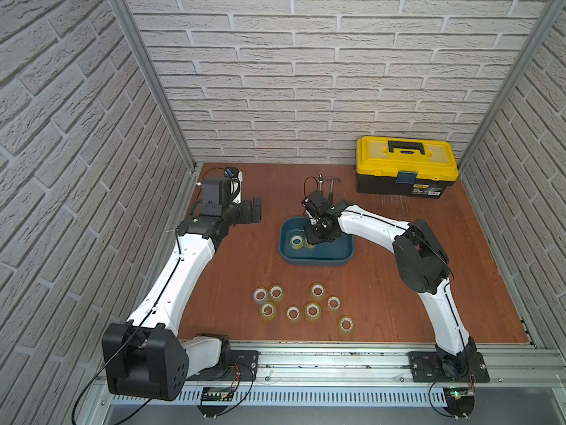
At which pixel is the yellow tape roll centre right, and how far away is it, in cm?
(333, 302), 86.3 cm
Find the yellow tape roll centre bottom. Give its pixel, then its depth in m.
(313, 310), 0.846 m
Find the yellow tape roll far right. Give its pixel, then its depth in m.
(297, 246), 0.981 m
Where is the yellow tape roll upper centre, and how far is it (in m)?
(317, 289), 0.885 m
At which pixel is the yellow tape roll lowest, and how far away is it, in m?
(346, 323), 0.828 m
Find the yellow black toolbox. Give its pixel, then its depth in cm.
(421, 167), 100.6 cm
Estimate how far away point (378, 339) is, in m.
0.807
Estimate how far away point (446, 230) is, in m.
1.044
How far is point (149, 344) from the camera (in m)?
0.388
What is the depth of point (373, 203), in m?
1.109
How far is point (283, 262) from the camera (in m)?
0.946
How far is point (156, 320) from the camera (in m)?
0.416
